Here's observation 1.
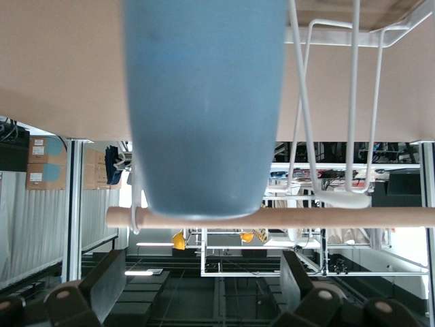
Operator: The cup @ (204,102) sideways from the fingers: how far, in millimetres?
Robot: right: 4 millimetres
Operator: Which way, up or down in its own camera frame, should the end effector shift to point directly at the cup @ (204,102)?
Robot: up
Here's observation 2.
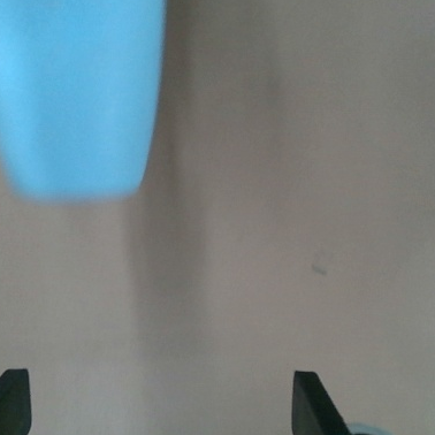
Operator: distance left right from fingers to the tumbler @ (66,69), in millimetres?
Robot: left: 46 millimetres
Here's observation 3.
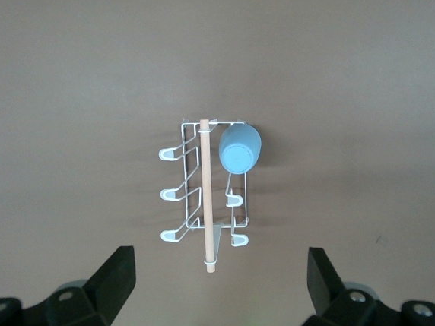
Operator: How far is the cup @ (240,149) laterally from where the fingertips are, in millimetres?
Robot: right: 11 millimetres
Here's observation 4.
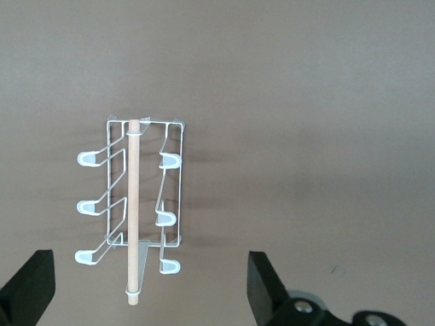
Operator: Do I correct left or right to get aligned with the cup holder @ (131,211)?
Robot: left
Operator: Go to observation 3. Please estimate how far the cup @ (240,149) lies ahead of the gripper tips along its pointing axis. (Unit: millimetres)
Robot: 305 millimetres
